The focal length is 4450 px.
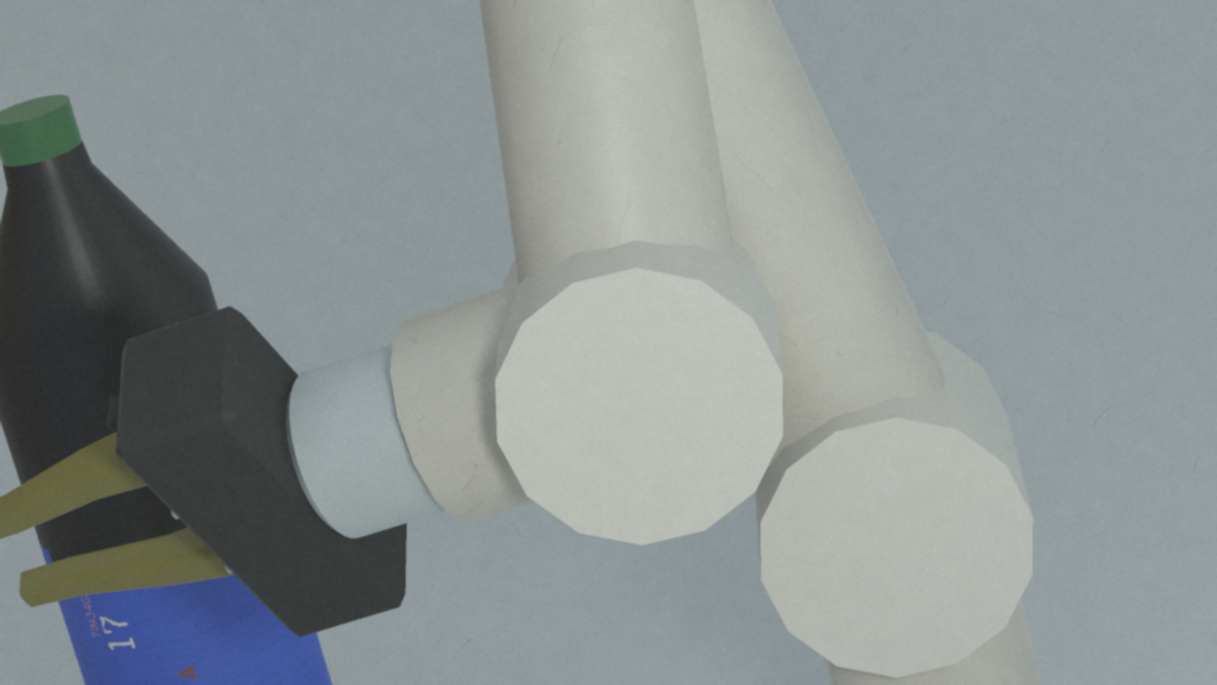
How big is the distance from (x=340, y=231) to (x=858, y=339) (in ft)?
3.634

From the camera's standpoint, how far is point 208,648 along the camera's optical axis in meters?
1.617

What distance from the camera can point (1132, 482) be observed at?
1838 mm

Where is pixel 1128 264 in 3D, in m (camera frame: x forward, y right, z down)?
(2.098, 0.245, -0.037)

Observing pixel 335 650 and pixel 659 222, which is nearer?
pixel 659 222

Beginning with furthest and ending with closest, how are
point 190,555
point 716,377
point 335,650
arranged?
point 335,650 → point 190,555 → point 716,377

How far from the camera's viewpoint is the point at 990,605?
56.16 inches

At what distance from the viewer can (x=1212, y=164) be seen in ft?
7.239

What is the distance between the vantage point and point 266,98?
2.833 metres

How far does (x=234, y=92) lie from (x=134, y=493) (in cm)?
129.2

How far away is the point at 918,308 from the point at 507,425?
0.788m

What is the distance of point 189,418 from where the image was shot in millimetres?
1383

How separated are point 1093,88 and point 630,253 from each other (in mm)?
1070

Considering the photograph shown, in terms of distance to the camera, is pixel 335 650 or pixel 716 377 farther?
pixel 335 650

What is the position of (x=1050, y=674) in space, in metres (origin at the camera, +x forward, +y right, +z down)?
(1.678, 0.167, 0.125)

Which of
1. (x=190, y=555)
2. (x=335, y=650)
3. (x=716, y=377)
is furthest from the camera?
(x=335, y=650)

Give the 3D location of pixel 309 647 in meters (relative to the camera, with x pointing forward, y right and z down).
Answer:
(1.650, -0.111, 0.113)

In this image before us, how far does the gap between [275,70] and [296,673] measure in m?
1.295

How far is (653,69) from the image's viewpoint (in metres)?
1.364

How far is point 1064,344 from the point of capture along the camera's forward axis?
2.016 meters

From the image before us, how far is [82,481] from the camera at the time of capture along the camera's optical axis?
1.429 metres

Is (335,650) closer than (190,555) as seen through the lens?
No

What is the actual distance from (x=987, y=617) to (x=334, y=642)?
53.3 centimetres
